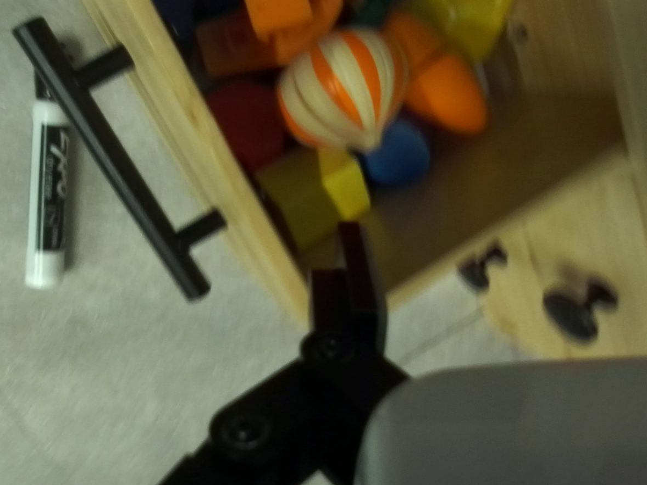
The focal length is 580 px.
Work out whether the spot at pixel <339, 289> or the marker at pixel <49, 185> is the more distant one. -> The farther one is the marker at pixel <49, 185>.
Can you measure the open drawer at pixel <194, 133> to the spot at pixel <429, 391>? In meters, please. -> Estimated: 0.118 meters.
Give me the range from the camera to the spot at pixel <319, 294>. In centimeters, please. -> The spot at pixel <319, 294> sits about 13.2 centimeters away.
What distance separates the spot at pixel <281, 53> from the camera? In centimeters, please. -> Looks like 23.3 centimeters.
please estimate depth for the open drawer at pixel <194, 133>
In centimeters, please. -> The depth is 17.2 centimeters.
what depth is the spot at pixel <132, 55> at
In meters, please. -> I'd say 0.206 meters.
